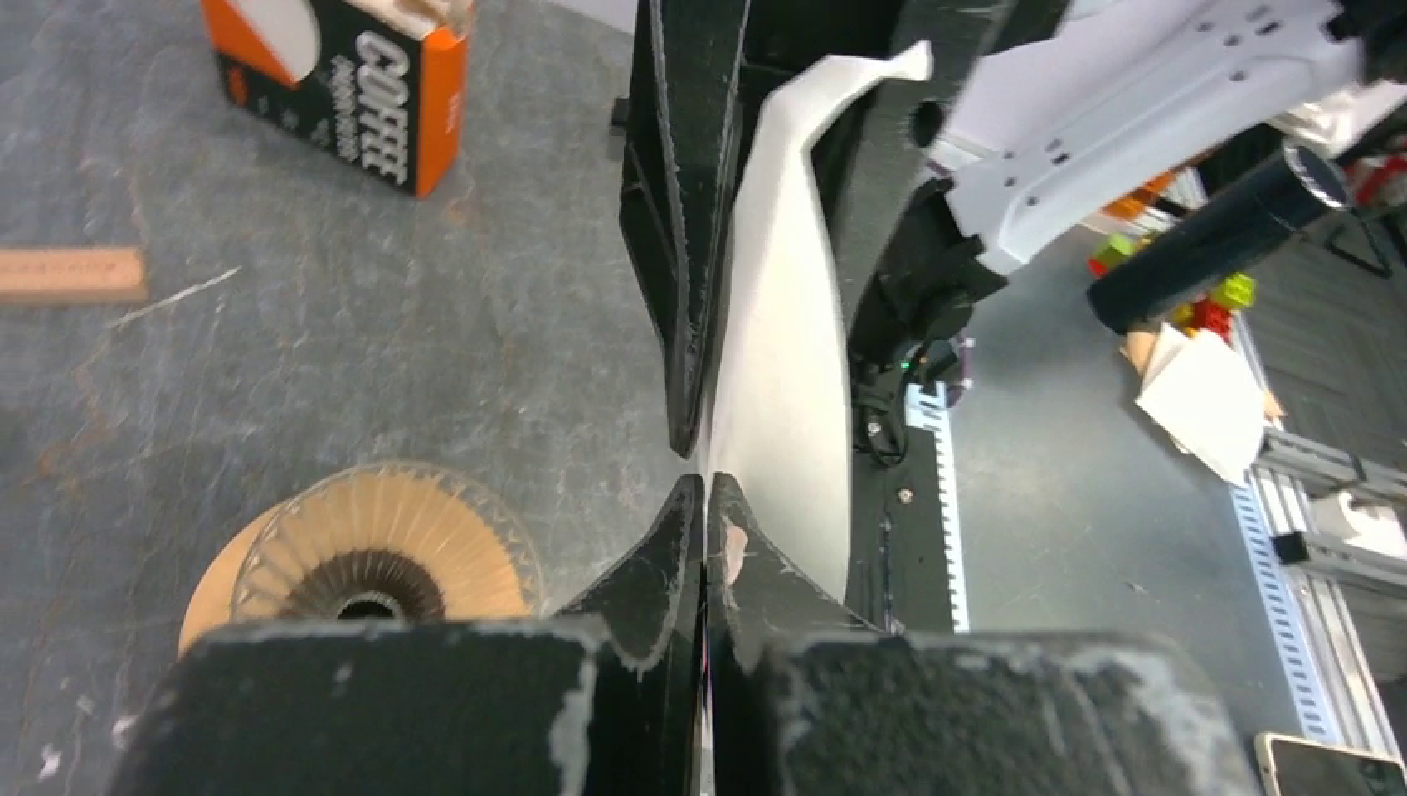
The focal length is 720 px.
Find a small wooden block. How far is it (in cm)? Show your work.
Location: (50, 277)
Edge pixels: (74, 249), (74, 304)
Size in the image = 304 − 249 = 55 px
Real size ≈ 2.9 cm
Distance = focal length × real size ÷ size in the image = 720 × 2.9 ÷ 55 = 38.0 cm
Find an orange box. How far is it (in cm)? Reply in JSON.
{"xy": [339, 67], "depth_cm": 40.4}
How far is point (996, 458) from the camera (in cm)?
58.7
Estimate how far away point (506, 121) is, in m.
0.541
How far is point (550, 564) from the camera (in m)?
0.411
